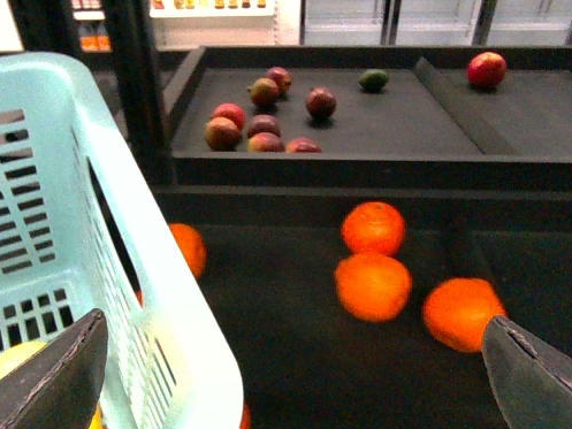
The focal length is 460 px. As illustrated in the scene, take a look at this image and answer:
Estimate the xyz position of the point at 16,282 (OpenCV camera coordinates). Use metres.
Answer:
(-0.226, 0.057, 0.369)

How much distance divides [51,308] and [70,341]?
0.325 m

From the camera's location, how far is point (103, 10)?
1.290 ft

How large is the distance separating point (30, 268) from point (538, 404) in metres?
0.384

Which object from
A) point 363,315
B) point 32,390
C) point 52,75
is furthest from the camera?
point 363,315

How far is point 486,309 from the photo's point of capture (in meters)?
0.552

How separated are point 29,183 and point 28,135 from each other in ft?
0.115

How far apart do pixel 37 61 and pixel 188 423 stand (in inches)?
10.09

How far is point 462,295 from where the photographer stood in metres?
0.580

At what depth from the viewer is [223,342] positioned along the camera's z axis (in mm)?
172

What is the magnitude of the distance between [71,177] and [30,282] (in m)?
0.113

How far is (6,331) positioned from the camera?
349 millimetres

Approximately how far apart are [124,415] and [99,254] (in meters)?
0.119

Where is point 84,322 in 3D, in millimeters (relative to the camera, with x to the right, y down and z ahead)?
(-41, 22, 90)

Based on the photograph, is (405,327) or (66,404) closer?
(66,404)

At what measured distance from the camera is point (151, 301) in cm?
19.2

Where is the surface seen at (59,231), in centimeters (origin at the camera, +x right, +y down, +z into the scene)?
(-18.4, 1.4, 35.9)

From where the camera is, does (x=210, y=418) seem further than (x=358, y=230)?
No

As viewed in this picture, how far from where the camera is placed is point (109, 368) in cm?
31.8

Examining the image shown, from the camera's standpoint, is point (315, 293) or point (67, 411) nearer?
point (67, 411)

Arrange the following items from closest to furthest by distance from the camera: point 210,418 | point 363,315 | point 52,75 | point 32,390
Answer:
point 32,390 → point 210,418 → point 52,75 → point 363,315

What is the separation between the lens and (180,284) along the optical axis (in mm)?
187

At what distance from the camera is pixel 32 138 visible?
308 millimetres
